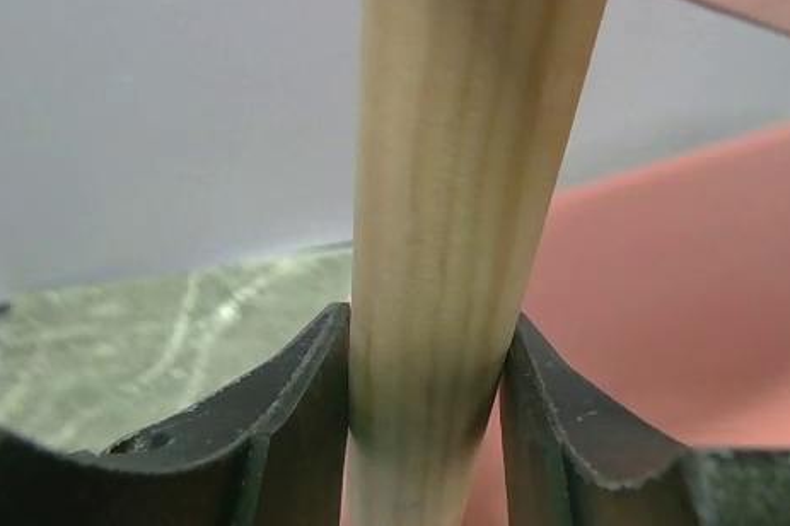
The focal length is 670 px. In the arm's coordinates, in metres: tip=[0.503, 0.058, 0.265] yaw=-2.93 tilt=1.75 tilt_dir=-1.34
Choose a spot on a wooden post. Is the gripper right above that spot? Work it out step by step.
Wooden post: pixel (482, 17)
Going straight down, the gripper lands at: (413, 479)
Offset right in the image ≈ 0.000 m
Offset up in the image ≈ -0.025 m (measured in the arm's xy plane; from this camera angle, the point appears above the landing spot)
Image right, in the arm's axes = (cos(yaw), sin(yaw)) = (cos(-2.93), sin(-2.93)) = (-0.978, -0.210)
Image up, in the arm's axes = (-sin(yaw), cos(yaw)) = (0.210, -0.978)
Move = offset right * image right + offset up * image up = 0.000 * (-0.978, -0.210) + (-0.025) * (0.210, -0.978) = (-0.005, 0.024) m
Goal = tip + move = (0.503, 0.058) + (-0.005, 0.024) = (0.498, 0.082) m
Length of the move = sqrt((-0.005)^2 + 0.024^2) = 0.025 m
Lined up (within 0.02 m)? 0.025 >= 0.02, so no
